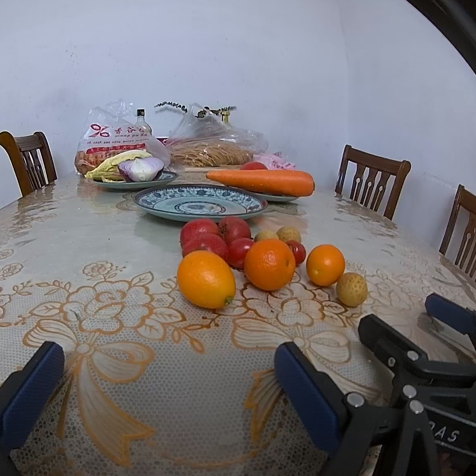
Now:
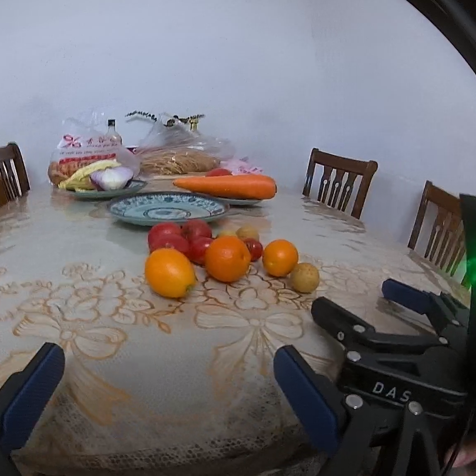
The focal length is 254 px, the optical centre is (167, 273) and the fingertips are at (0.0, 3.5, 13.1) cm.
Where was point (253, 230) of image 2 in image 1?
[295, 231]
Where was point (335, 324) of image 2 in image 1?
[384, 346]
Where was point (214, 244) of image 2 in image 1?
[256, 247]
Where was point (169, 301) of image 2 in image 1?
[204, 312]
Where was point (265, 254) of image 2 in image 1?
[309, 260]
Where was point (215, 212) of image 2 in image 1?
[252, 208]
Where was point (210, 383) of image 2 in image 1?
[246, 418]
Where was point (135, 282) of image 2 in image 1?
[164, 286]
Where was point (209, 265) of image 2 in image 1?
[249, 270]
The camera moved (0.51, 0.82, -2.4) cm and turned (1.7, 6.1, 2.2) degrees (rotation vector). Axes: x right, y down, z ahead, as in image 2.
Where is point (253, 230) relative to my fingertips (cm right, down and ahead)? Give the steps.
Match in image 1: (295, 231)
Lens distortion: too large to triangulate
Depth ≈ 24.5 cm
Right of the camera ≈ 8.7 cm
Down from the camera ≈ -4.3 cm
Offset = (right, down, depth) − fingertips = (8.7, -4.3, 24.5) − (0.0, 3.5, 13.1) = (8.7, -7.8, 11.4) cm
Between the fingers? no
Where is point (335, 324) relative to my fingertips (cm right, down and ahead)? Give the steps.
Match in image 1: (384, 346)
Lens distortion: too large to triangulate
Depth ≈ 12.3 cm
Right of the camera ≈ 9.8 cm
Down from the camera ≈ 3.0 cm
Offset = (right, down, depth) − fingertips = (9.8, 3.0, 12.3) − (0.0, 3.5, 13.1) = (9.8, -0.5, -0.8) cm
Between the fingers? no
